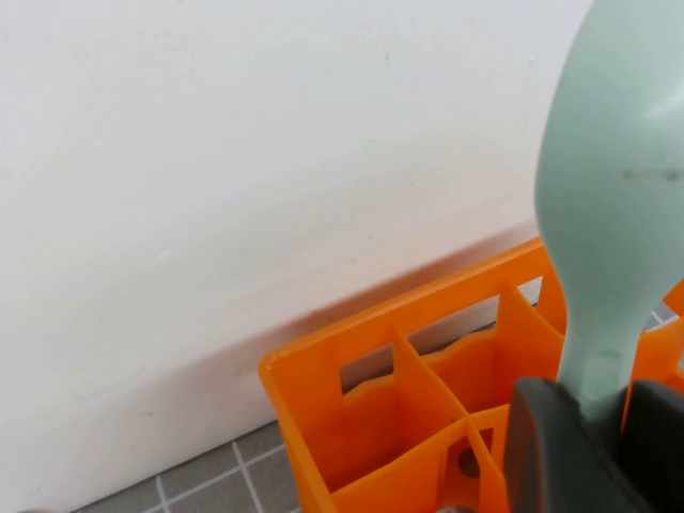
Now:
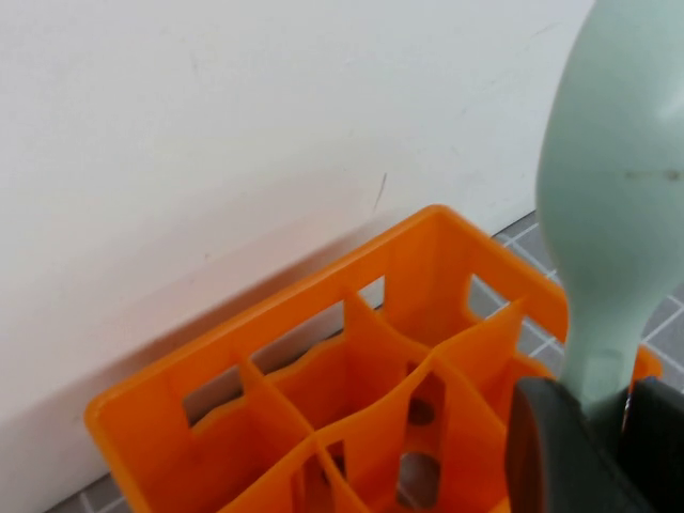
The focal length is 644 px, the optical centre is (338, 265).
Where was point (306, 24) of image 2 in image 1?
[498, 17]
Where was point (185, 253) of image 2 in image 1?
[353, 232]
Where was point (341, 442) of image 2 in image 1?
[490, 430]
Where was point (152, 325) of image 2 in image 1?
[314, 296]
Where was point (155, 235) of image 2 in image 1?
[329, 212]
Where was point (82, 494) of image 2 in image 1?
[234, 443]
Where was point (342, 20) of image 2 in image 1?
[534, 15]
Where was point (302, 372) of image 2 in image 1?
[452, 359]
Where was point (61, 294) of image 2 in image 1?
[243, 257]
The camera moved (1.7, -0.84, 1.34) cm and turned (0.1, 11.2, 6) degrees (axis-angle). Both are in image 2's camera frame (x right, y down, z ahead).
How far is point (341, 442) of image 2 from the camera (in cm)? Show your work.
In image 1: (490, 430)
Lens distortion: small
Corrected for the turn = (490, 430) rotated by (-0.1, -11.2, -6) degrees = (378, 417)
Parallax in x = 378 − 341 = 37 px
Pixels from centre = 378 − 338 = 40 px
Depth = (focal length × move right − pixels from centre × move ahead) ÷ parallax = (644 × 1.7 − 40 × 1.34) ÷ 37 = (1094.8 − 53.6) ÷ 37 = 1041.2 ÷ 37 = 28.1 cm
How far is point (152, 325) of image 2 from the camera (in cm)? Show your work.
In image 1: (314, 296)
Lens distortion: small
Corrected for the turn = (314, 296) rotated by (-0.1, -11.2, -6) degrees = (189, 307)
Parallax in x = 189 − 152 = 37 px
Pixels from centre = 189 − 338 = -149 px
Depth = (focal length × move right − pixels from centre × move ahead) ÷ parallax = (644 × 1.7 − (-149) × 1.34) ÷ 37 = (1094.8 − (-199.66)) ÷ 37 = 1294.46 ÷ 37 = 35.0 cm
